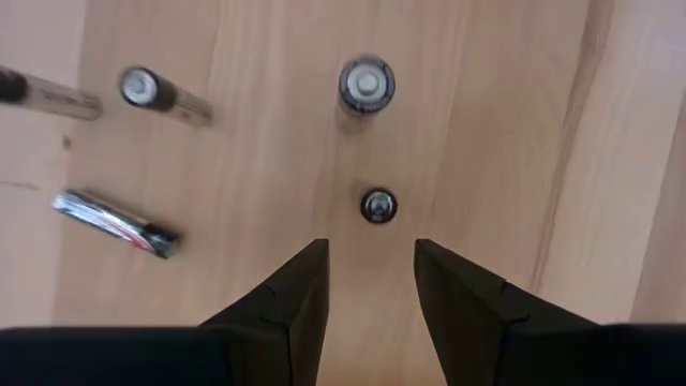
Which is further off, pixel column 113, row 204 or pixel column 372, row 91?
A) pixel column 113, row 204
B) pixel column 372, row 91
A)
Tell me the distance between the camera and pixel column 283, row 314.
A) 0.061m
B) 0.134m
C) 0.639m
D) 0.293m
A)
What's the range from the camera to pixel column 313, row 350?
A) 0.729m
B) 0.170m
C) 0.082m
D) 0.353m
C)
Let me know the depth of pixel column 356, row 133.
A) 0.141m
B) 0.095m
A)
Judging from the image, how far is pixel column 113, row 204 from pixel column 283, row 314?
A) 0.056m
B) 0.112m
B)
How far does pixel column 418, row 191 lie from the point of view of this shot?
A) 0.144m
B) 0.095m
C) 0.062m
A)
From pixel column 418, row 191, how far is pixel column 292, row 62?
A) 0.073m
B) 0.156m
A)
Need depth of pixel column 292, row 62 from the camera.
A) 0.063m
B) 0.029m
C) 0.296m
D) 0.137m
D)
